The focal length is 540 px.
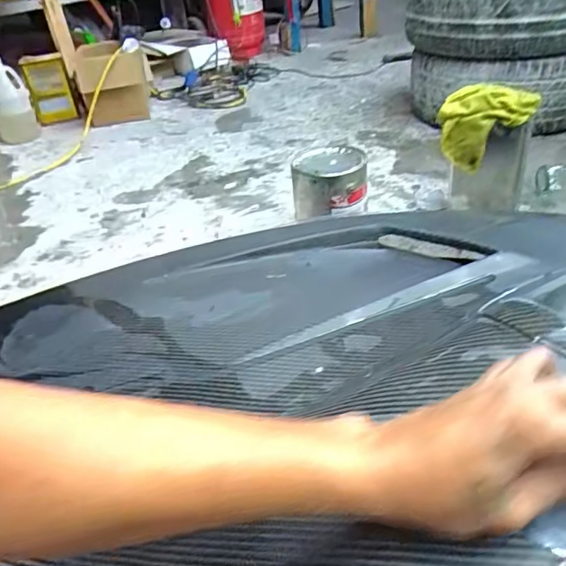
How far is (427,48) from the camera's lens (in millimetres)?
1726

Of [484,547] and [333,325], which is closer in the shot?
[484,547]

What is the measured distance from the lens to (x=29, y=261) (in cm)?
132.6

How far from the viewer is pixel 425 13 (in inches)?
66.73

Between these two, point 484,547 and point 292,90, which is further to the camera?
point 292,90

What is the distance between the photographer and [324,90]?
2.393 metres

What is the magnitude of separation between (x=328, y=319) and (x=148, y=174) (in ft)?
4.380

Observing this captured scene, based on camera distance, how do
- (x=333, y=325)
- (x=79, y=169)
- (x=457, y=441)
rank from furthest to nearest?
1. (x=79, y=169)
2. (x=333, y=325)
3. (x=457, y=441)

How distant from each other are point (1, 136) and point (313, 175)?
1.649 meters

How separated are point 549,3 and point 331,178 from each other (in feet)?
2.988

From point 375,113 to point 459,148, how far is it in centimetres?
88.3

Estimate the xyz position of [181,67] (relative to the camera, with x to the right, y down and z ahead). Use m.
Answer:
(-0.498, -1.060, 2.686)

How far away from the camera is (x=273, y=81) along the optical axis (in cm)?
256.3

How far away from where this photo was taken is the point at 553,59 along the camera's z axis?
5.155 ft

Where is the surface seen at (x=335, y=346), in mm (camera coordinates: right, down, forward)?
(50, 61, 519)

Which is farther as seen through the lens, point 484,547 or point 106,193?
point 106,193

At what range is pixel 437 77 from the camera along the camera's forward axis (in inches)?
68.50

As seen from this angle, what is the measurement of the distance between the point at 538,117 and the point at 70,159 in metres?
1.525

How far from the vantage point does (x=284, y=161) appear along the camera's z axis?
5.588 ft

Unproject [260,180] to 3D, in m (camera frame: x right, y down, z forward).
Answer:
(-0.066, -0.302, 1.603)

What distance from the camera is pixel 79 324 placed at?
632 mm

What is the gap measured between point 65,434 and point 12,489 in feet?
0.099

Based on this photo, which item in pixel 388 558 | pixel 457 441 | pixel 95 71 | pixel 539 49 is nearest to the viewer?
pixel 457 441
